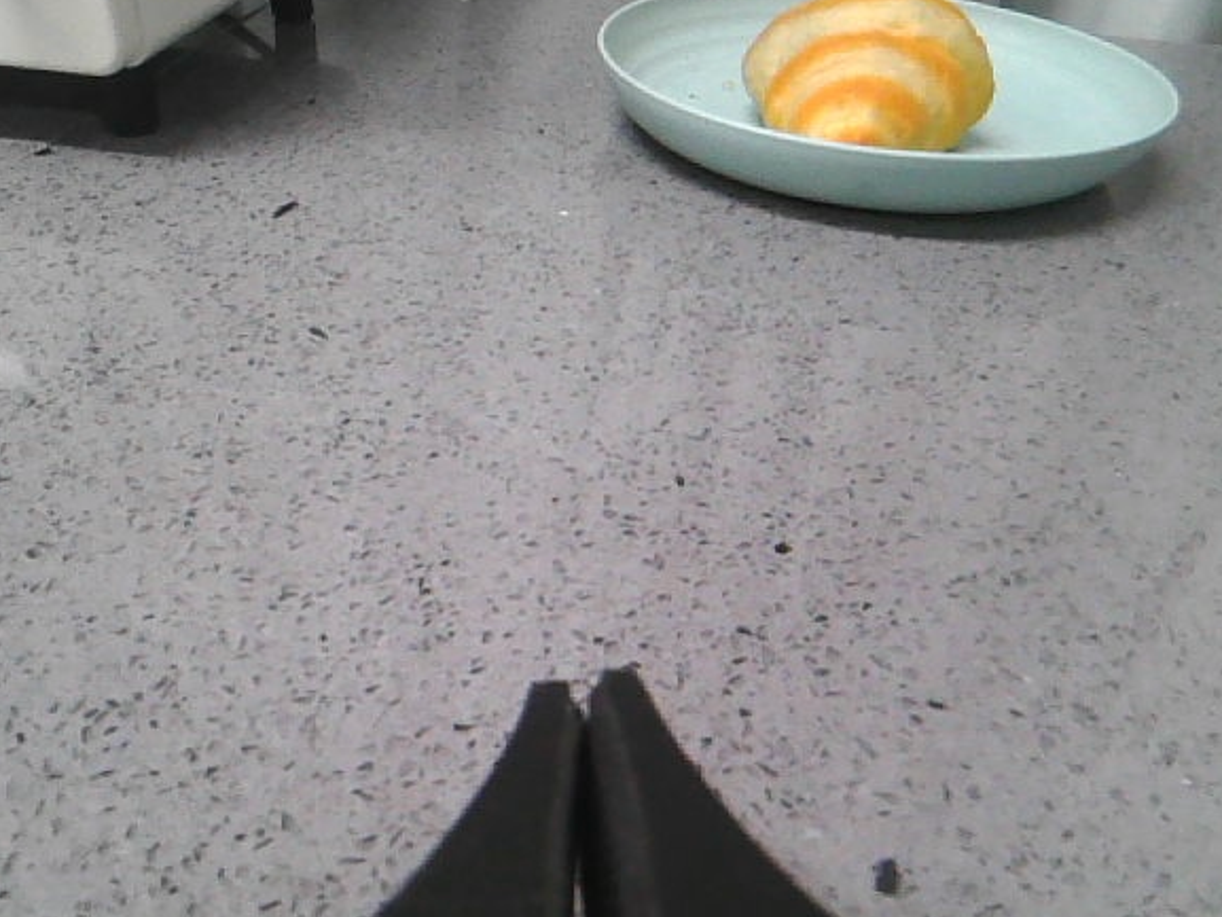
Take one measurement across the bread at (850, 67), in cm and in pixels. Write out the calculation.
Real size ≈ 8.2 cm
Opposite edges: (744, 67), (990, 67)
Size in pixels = 990 - 744 = 246 px
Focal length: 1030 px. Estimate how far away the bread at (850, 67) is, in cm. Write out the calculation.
Distance from the camera = focal length · real size / size in pixels = 1030 · 8.2 / 246 = 34.3 cm
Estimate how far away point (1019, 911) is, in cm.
14.7
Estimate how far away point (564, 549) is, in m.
0.201
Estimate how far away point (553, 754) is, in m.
0.093
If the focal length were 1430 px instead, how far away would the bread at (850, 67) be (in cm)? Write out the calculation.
Distance from the camera = focal length · real size / size in pixels = 1430 · 8.2 / 246 = 47.7 cm
